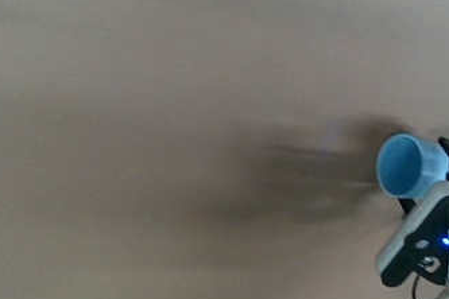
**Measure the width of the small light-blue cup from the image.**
Approximately 3.3 in.

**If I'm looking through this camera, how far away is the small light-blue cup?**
The small light-blue cup sits about 24.1 in away.

